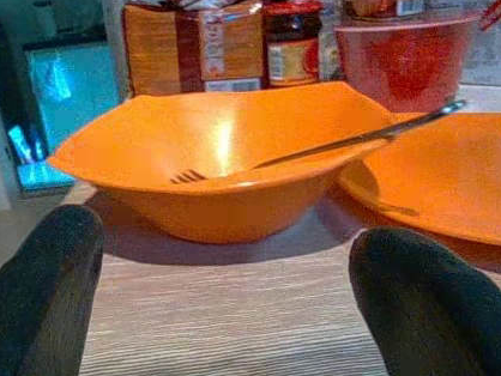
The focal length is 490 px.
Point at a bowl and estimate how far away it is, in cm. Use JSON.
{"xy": [403, 62], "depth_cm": 44.3}
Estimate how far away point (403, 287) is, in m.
0.09
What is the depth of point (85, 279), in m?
0.09
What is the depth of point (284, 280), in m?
0.23
